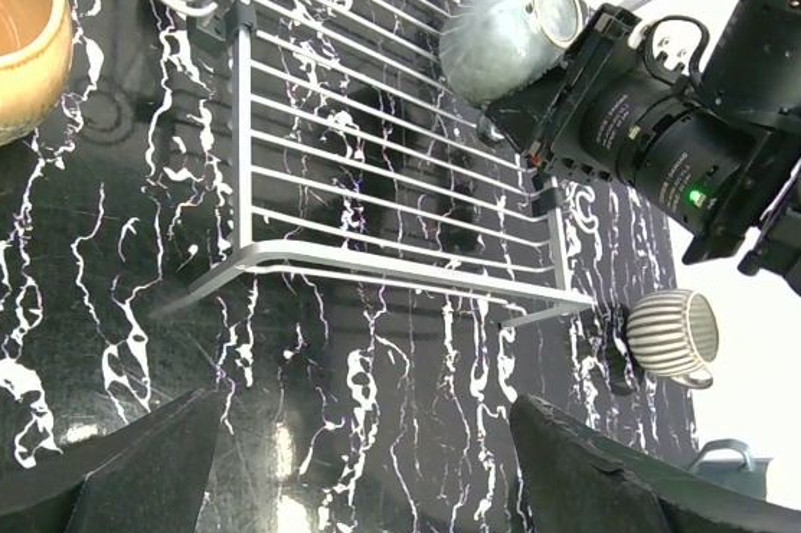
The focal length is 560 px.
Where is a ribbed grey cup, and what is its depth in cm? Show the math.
Pixel: (673, 333)
Endpoints: (625, 327), (717, 343)
Size in pixels = sqrt((717 - 625)^2 + (343 - 327)^2) = 93 px
Physical size ≈ 11.0 cm
Depth = focal length * physical size / size in pixels = 560 * 11.0 / 93 = 66.2 cm
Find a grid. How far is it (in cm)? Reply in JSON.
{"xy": [402, 157], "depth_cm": 47.6}
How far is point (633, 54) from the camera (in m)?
0.329
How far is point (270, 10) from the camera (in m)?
0.412
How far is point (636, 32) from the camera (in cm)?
32.4
